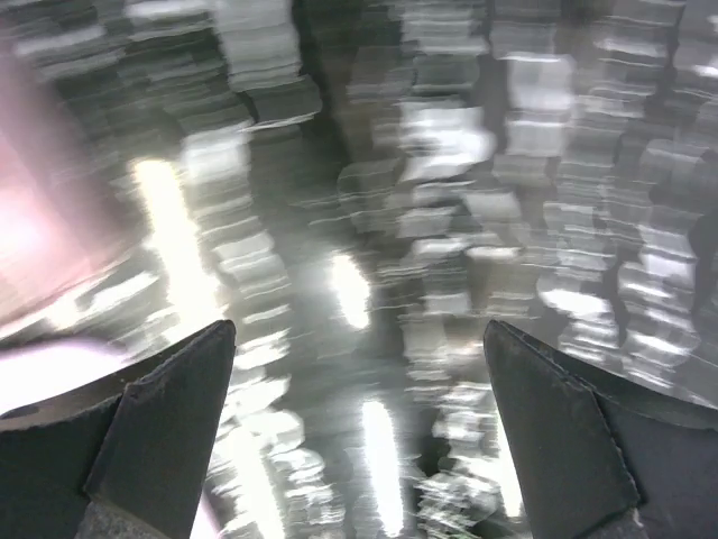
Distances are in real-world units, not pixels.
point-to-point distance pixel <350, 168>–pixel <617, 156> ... 15.4 centimeters.
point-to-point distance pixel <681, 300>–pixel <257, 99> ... 29.7 centimeters.
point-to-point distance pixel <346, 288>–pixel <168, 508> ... 18.0 centimeters.
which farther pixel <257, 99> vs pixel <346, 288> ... Pixel <346, 288>.
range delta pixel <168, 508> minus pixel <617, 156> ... -15.0 centimeters.
